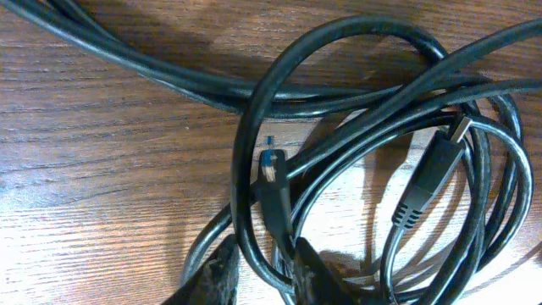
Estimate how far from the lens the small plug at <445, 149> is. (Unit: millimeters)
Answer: 110 mm
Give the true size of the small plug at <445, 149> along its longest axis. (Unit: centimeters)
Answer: 5.4 cm
